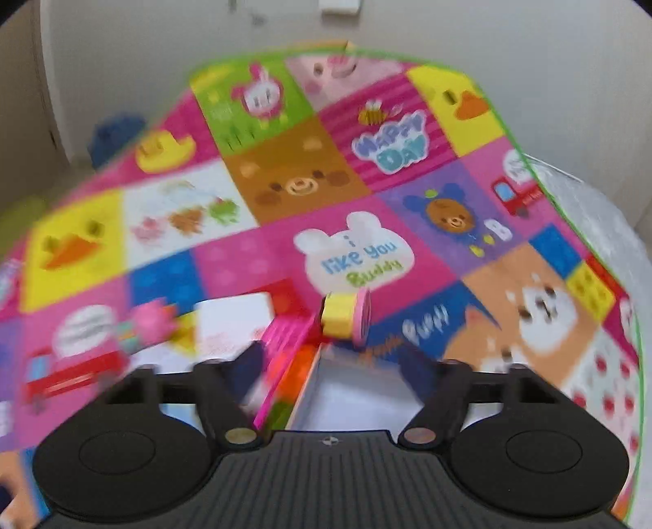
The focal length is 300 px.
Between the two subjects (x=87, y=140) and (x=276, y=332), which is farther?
(x=87, y=140)

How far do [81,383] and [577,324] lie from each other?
2.110 feet

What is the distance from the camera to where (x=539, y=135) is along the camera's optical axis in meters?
0.80

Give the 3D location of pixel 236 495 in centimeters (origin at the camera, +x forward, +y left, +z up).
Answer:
(3.9, 1.6, -3.7)

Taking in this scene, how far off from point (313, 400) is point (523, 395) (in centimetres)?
17.6

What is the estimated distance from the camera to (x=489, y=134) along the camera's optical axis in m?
0.49

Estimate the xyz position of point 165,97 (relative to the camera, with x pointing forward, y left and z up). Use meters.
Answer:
(1.134, 0.810, 0.858)

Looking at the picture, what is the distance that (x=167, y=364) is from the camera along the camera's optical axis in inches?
9.66

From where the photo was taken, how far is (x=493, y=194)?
48.5cm

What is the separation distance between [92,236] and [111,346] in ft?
0.70

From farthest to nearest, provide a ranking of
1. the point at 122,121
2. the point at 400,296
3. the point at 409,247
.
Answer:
the point at 122,121, the point at 409,247, the point at 400,296

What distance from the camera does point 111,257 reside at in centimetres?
34.5

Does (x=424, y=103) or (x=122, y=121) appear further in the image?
(x=122, y=121)

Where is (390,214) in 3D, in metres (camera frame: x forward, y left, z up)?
(0.450, -0.090, 0.089)

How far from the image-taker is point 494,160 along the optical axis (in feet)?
1.62

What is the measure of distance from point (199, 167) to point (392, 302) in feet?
1.33

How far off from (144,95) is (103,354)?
59.90 inches

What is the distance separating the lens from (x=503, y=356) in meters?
0.30

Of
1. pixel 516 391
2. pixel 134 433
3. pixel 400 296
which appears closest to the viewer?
pixel 134 433

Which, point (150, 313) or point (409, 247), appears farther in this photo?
point (409, 247)

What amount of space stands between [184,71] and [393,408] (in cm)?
146.5

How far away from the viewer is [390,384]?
0.22m

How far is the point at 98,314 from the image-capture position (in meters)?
0.28
